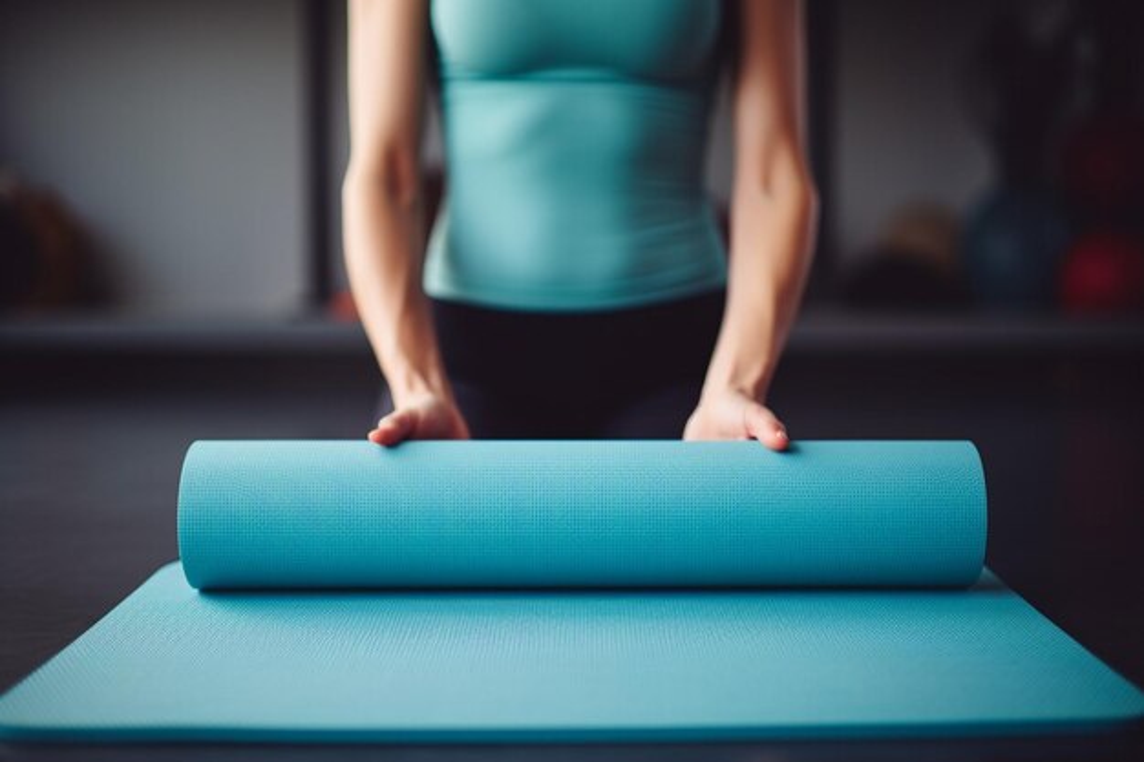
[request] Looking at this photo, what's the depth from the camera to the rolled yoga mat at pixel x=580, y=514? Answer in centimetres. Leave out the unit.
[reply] 136.1
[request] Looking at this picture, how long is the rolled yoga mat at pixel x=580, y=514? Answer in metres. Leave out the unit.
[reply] 0.610
